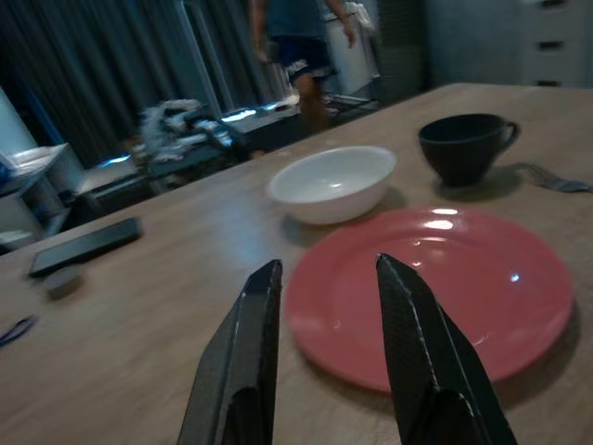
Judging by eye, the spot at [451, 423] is 68 mm from the camera.
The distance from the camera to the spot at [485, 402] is 66 mm.
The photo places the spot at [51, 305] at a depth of 481 mm.
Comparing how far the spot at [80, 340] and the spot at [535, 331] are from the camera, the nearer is the spot at [535, 331].
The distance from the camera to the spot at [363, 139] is 728 mm.
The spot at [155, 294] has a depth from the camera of 441 mm.
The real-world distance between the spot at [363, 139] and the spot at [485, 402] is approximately 692 mm.
